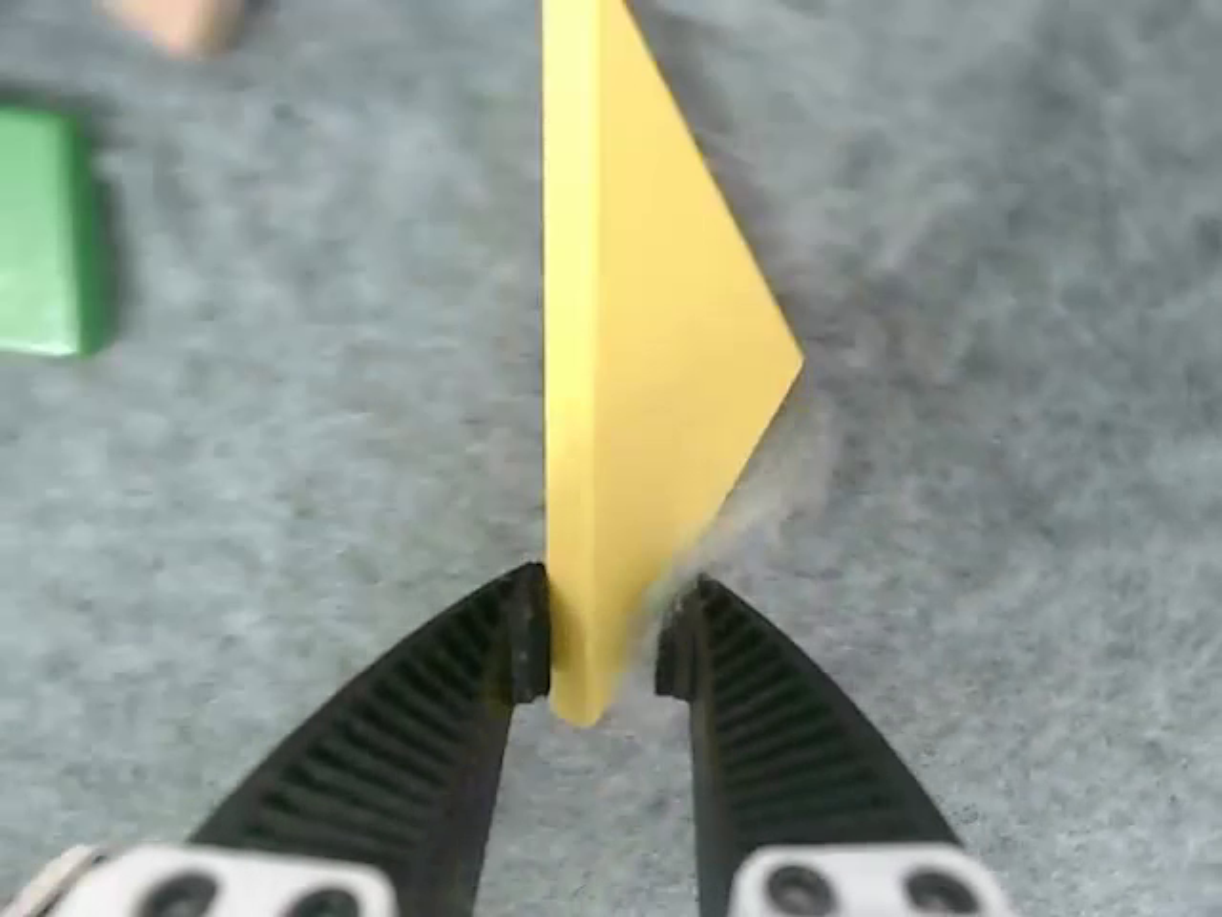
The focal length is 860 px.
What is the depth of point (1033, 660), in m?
0.174
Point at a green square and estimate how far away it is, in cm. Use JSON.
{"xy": [41, 230], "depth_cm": 12.8}
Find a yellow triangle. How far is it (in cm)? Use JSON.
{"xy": [640, 342], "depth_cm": 12.0}
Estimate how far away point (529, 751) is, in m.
0.176
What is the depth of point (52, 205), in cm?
12.7
